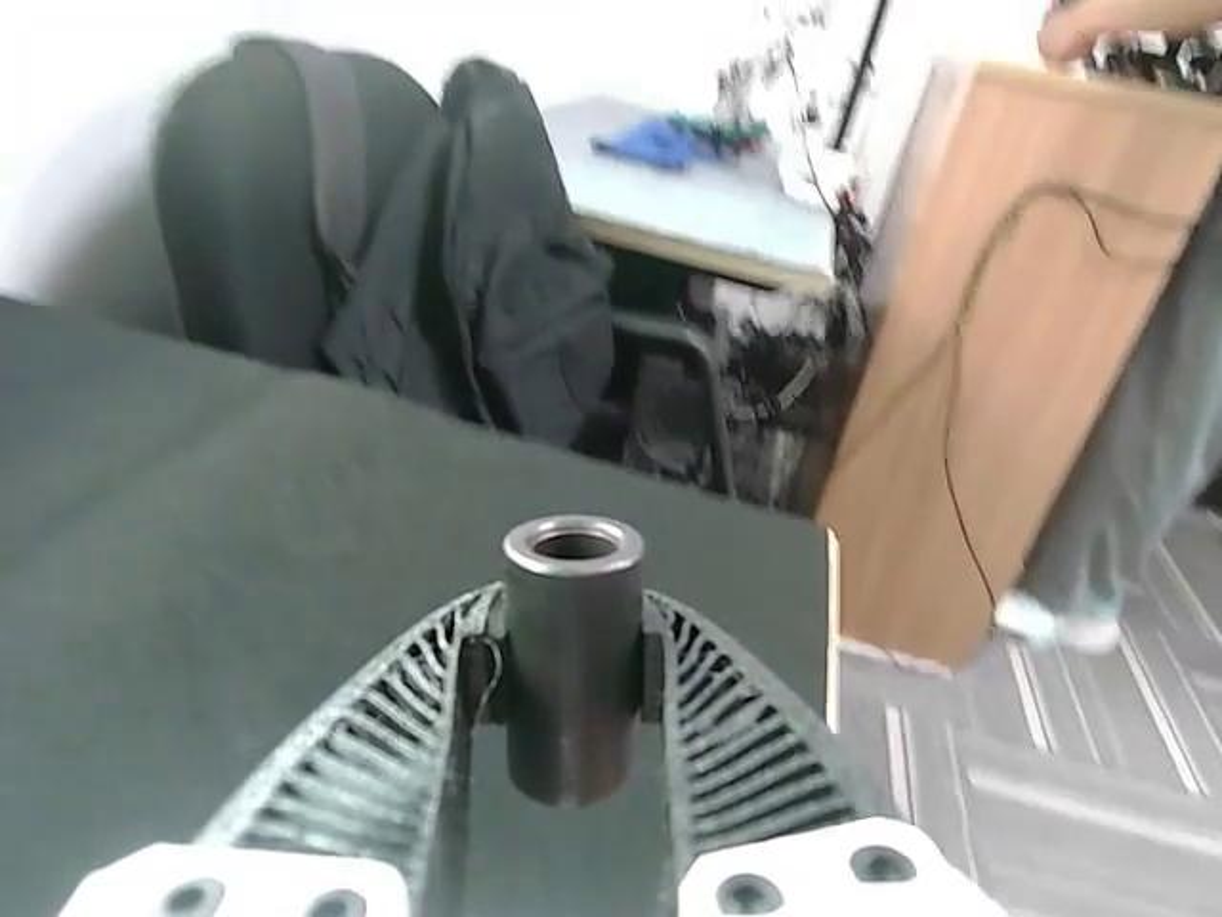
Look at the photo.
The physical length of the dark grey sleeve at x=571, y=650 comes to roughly 41 millimetres.
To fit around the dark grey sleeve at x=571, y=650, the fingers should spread 19 millimetres.
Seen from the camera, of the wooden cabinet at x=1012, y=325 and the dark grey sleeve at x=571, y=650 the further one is the wooden cabinet.
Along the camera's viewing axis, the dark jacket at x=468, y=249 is 791 millimetres out.
